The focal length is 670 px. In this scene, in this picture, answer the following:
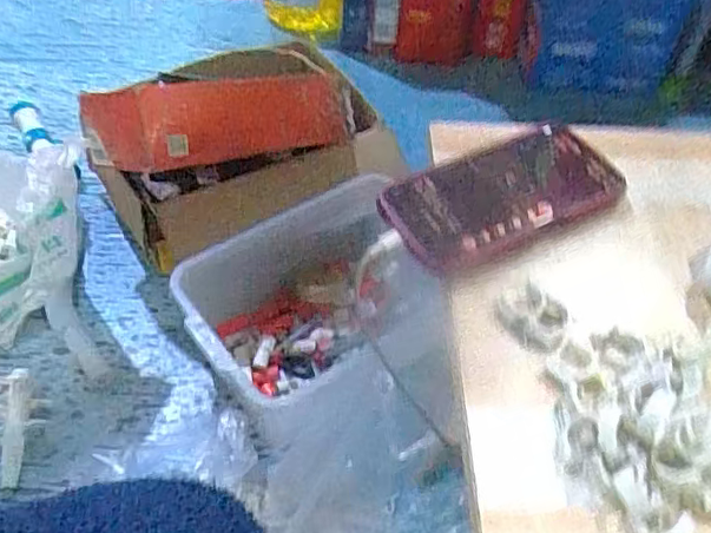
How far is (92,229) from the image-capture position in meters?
1.035

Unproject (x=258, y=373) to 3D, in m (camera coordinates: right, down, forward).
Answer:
(-0.126, 0.139, 0.869)

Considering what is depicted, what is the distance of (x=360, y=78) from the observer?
142.4 cm

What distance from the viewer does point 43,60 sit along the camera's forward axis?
53.67 inches

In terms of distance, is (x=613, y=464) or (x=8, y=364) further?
(x=8, y=364)

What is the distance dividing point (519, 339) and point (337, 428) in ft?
1.181

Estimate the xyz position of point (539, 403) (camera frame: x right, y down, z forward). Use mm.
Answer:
(101, 75, 366)

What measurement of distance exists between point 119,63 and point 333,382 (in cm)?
96.9

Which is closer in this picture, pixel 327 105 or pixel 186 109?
pixel 186 109

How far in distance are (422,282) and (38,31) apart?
3.392 feet

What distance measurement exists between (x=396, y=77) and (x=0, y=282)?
0.943 meters

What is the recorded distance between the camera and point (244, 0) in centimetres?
148.9

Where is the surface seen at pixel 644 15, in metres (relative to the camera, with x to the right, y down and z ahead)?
(0.560, -0.486, 1.296)

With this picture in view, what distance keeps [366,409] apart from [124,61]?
3.275ft

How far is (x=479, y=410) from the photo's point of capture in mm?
361

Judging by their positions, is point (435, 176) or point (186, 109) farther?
point (186, 109)

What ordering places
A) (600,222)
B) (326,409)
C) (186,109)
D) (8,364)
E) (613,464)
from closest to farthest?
1. (613,464)
2. (600,222)
3. (326,409)
4. (186,109)
5. (8,364)

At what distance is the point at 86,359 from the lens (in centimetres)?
90.1

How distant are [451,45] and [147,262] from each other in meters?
0.796

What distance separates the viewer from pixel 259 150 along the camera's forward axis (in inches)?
34.73

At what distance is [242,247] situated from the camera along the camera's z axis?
84.1cm

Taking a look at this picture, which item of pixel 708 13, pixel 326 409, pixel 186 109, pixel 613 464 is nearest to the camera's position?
pixel 613 464

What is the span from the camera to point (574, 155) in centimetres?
47.8
